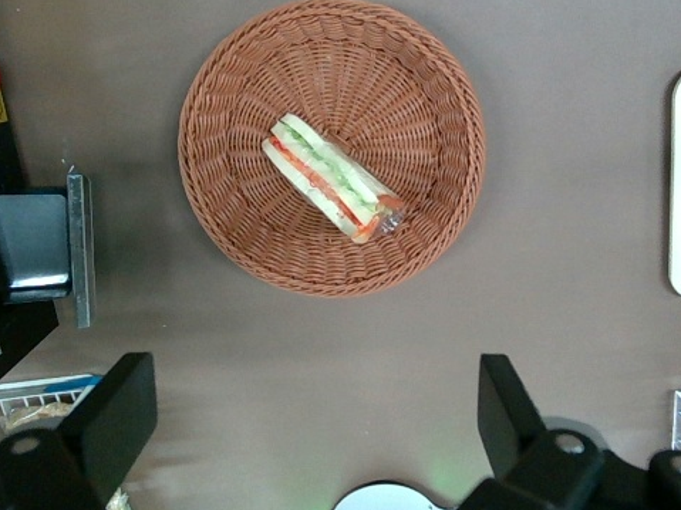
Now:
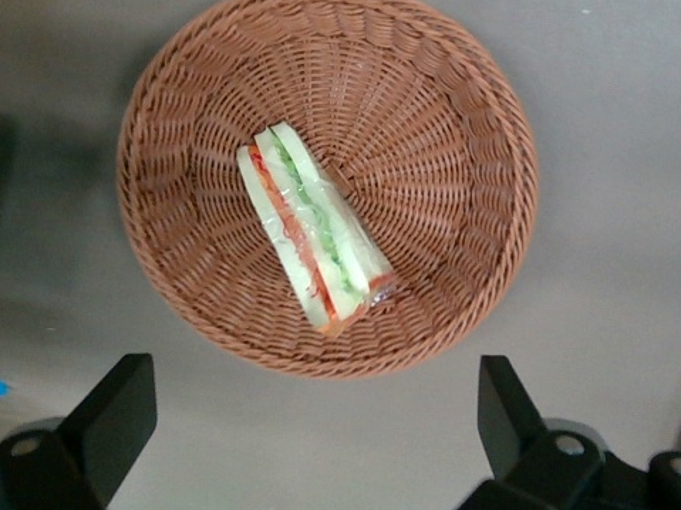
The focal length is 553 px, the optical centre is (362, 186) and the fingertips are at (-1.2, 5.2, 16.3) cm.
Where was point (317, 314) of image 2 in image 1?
[349, 227]
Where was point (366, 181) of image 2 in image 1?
[358, 137]
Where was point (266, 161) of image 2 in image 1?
[284, 142]
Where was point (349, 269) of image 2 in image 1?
[361, 192]
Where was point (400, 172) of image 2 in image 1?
[380, 124]
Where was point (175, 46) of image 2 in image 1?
[199, 81]
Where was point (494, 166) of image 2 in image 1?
[444, 98]
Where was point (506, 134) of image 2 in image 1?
[443, 70]
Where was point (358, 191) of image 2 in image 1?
[356, 146]
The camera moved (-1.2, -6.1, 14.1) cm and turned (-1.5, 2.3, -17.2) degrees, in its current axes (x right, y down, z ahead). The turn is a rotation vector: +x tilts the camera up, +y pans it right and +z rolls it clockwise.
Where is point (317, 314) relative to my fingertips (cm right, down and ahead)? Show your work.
Match in image 1: (349, 227)
Lens distortion: small
Without the rotation = (349, 227) rotated by (1.5, -2.3, 17.2) degrees = (318, 204)
Disparity in y = 204 - 314 = -110 px
Pixels from centre = 204 - 186 = 18 px
Depth = (focal length * move down - pixels from centre * move ahead) / disparity = (553 * (-6.1) - 18 * 14.1) / (-110) = (-3373.3 - 253.8) / (-110) = -3627.1 / (-110) = 33.0 cm
Right of the camera = (x - centre x) * depth / focal length = (317 - 362) * 33.0 / 553 = -2.7 cm
Down from the camera = (y - centre y) * depth / focal length = (314 - 186) * 33.0 / 553 = 7.6 cm
From the fingertips = (right, down, depth) - fingertips = (-2.7, 7.6, 33.0) - (-1.2, 5.2, 16.3) = (-1.5, 2.4, 16.7) cm
Would the fingertips close on that exact spot? no
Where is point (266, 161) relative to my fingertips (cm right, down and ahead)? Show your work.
Match in image 1: (284, 142)
Lens distortion: small
Without the rotation = (284, 142) rotated by (1.5, -2.3, 17.2) degrees = (280, 103)
Disparity in y = 103 - 161 = -58 px
Pixels from centre = 103 - 186 = -83 px
Depth = (focal length * move down - pixels from centre * move ahead) / disparity = (553 * (-6.1) - (-83) * 14.1) / (-58) = (-3373.3 - (-1170.3)) / (-58) = -2203 / (-58) = 38.0 cm
Right of the camera = (x - centre x) * depth / focal length = (266 - 362) * 38.0 / 553 = -6.6 cm
Down from the camera = (y - centre y) * depth / focal length = (161 - 186) * 38.0 / 553 = -1.7 cm
From the fingertips = (right, down, depth) - fingertips = (-6.6, -1.7, 38.0) - (-1.2, 5.2, 16.3) = (-5.4, -6.9, 21.7) cm
Would the fingertips close on that exact spot? no
